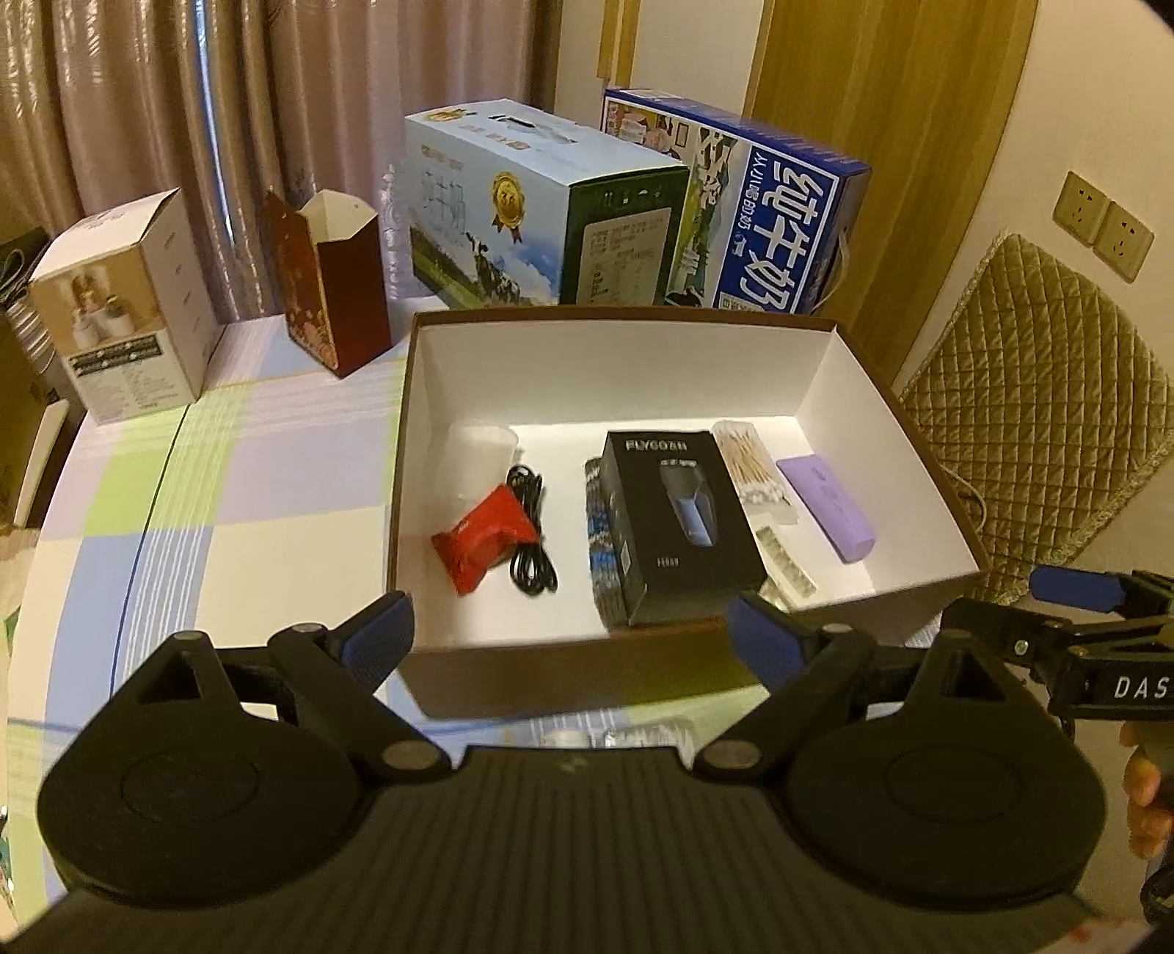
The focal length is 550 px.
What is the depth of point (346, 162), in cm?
108.6
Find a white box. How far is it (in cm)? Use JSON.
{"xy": [119, 296], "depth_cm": 33.0}
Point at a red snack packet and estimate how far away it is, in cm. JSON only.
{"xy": [495, 525], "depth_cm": 35.2}
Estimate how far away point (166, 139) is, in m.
0.83
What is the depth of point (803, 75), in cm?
45.6
